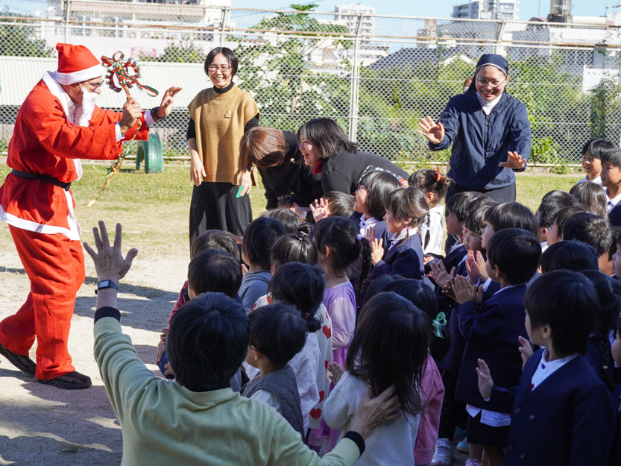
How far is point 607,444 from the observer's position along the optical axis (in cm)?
241

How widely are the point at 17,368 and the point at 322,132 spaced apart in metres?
2.69

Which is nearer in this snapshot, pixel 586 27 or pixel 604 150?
pixel 604 150

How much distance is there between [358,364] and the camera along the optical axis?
8.22 feet

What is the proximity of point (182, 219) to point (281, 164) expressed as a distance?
17.3 ft

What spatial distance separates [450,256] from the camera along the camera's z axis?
4.60 meters

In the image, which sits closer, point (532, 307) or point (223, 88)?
point (532, 307)

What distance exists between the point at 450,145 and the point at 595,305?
324 centimetres

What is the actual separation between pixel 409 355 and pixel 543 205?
2537 mm

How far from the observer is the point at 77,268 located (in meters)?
4.80

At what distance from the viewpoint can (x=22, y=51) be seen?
15680 millimetres

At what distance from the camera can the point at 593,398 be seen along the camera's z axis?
243 cm

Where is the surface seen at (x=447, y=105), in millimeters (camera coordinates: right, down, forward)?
(1061, -986, 5675)

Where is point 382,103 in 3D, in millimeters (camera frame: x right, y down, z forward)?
(1565, -2808, 15871)

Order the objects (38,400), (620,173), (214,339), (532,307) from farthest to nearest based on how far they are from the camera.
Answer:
(620,173)
(38,400)
(532,307)
(214,339)

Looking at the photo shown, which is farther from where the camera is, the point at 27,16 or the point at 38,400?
the point at 27,16

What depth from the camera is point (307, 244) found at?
12.2ft

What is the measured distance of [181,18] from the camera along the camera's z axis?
64908 millimetres

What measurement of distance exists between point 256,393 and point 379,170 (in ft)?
9.79

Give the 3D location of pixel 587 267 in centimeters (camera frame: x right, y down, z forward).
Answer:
(123, 15, 327)

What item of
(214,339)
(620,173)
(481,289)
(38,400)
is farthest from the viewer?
(620,173)

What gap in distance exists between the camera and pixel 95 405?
4.40 metres

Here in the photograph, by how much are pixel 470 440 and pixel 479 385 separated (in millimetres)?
666
